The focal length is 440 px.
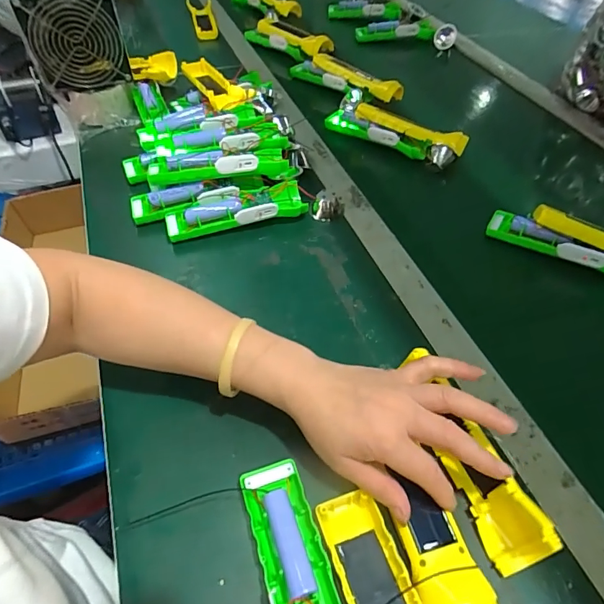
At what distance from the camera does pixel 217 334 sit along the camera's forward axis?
321 millimetres

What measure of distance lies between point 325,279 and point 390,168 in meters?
0.281

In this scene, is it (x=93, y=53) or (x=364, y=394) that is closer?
(x=364, y=394)

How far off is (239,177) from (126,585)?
1.357 ft

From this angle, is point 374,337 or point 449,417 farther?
point 374,337

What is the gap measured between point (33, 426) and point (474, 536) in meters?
0.480

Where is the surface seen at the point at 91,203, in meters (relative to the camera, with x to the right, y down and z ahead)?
(-0.273, -0.127, 0.568)

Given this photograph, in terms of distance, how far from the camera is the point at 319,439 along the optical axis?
30.6 centimetres

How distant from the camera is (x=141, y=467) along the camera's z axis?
0.345 m

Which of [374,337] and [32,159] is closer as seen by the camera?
[374,337]

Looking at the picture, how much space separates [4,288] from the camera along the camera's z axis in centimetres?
24.7

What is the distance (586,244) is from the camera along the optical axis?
471 mm

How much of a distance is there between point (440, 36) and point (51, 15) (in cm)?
71.0

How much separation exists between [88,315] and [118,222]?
0.893 ft

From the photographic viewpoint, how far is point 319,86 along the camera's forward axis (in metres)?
0.791

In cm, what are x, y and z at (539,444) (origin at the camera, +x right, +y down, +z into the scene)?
(19.4, 11.6, 35.7)

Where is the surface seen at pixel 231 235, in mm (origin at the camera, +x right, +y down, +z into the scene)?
(-84, -79, 521)

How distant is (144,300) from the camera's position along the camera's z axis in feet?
1.063

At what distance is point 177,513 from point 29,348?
0.516 ft

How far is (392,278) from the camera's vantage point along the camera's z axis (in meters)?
0.469

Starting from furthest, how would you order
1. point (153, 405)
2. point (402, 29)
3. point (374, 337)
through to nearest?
point (402, 29) > point (374, 337) > point (153, 405)

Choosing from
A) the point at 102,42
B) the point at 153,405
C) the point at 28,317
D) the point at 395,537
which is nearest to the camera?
the point at 28,317

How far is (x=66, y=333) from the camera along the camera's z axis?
0.319 metres
